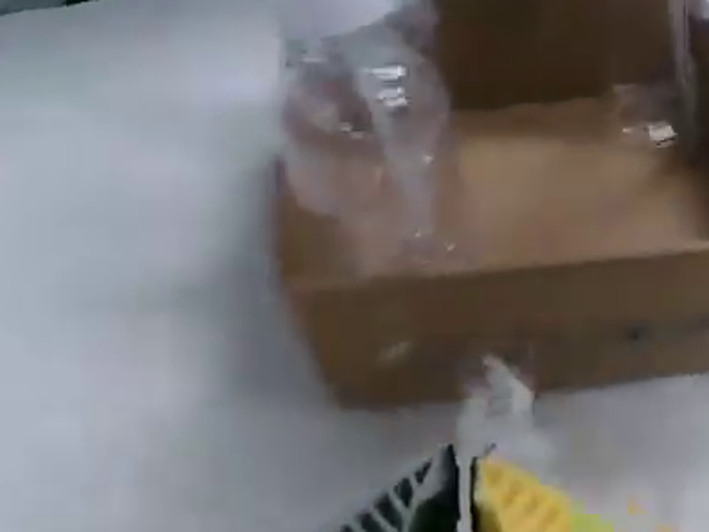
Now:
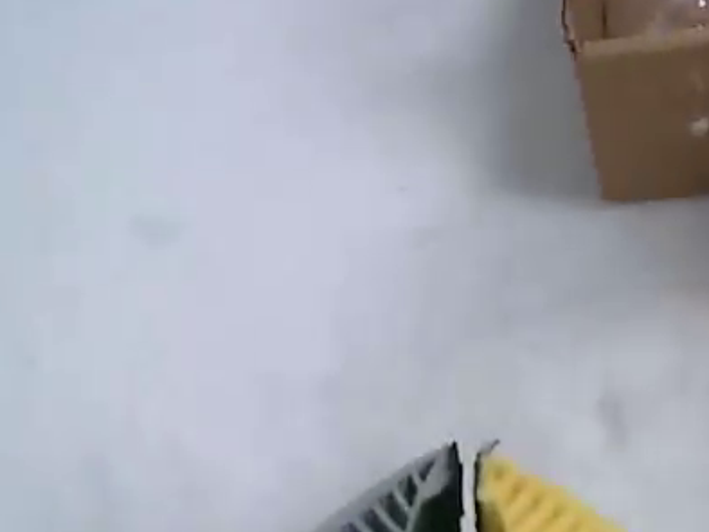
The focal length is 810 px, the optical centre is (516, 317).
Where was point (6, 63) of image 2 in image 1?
out of view
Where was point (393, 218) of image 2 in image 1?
[106, 449]
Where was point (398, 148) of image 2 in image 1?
[117, 376]
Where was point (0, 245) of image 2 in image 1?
out of view
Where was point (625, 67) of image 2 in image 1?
[328, 303]
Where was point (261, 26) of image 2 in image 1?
out of view
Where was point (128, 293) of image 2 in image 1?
out of view
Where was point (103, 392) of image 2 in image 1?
out of view
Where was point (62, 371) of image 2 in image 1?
out of view
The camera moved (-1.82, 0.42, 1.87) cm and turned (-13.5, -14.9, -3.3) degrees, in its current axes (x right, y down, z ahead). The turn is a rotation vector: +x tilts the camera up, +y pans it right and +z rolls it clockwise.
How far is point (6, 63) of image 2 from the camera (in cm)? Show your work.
Match in image 1: out of view, so can't triangulate
Depth ≈ 35.3 cm
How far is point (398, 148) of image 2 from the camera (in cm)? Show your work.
Match in image 1: (117, 376)
Lens distortion: small
Corrected for the turn = (117, 376) rotated by (13.5, 14.9, 3.3) degrees = (354, 170)
Disparity in x = 354 - 398 = -44 px
Pixels from centre = 354 - 516 = -162 px
Depth = (focal length * move right - pixels from centre * move ahead) / disparity = (810 * (-1.82) - (-162) * 1.87) / (-44) = (-1474.2 - (-302.94)) / (-44) = -1171.26 / (-44) = 26.6 cm
